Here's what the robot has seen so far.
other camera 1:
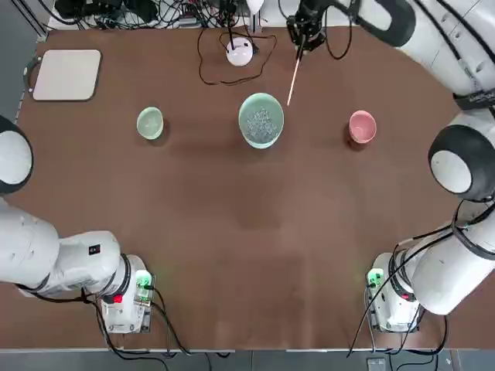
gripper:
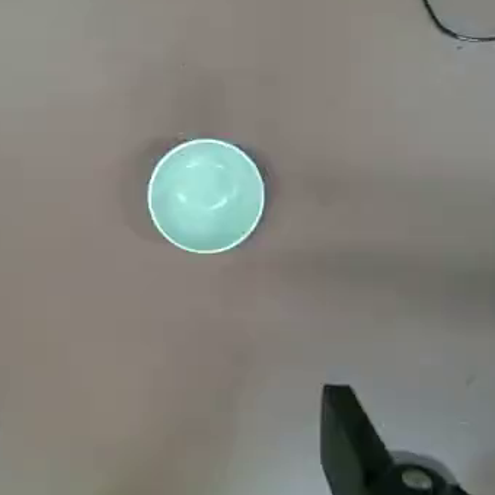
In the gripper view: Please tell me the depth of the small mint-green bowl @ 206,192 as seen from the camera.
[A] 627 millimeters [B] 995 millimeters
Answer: A
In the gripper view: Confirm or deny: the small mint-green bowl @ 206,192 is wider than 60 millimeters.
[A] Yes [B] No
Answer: A
